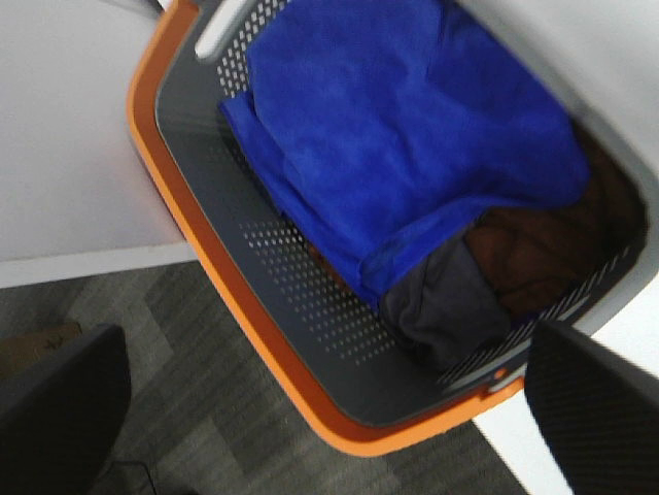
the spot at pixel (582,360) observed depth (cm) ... 9.9
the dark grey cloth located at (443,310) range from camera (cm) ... 39.8
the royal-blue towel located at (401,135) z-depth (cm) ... 40.5
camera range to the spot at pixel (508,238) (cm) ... 38.8
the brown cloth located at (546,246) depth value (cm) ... 37.8
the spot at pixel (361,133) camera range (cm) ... 41.2
